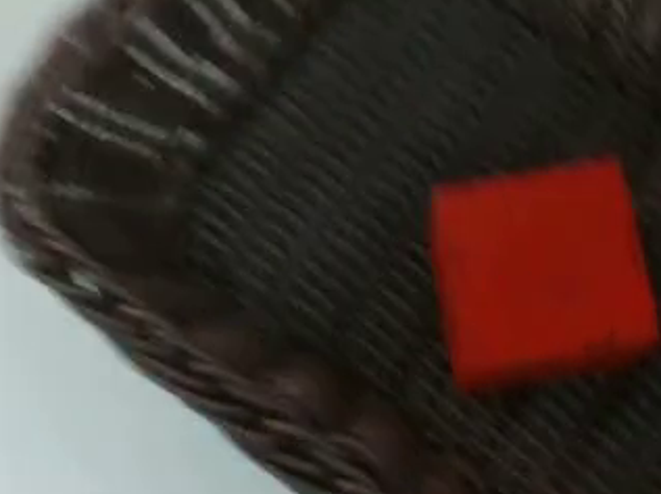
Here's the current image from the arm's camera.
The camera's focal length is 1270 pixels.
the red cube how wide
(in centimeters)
roughly 5.3 cm
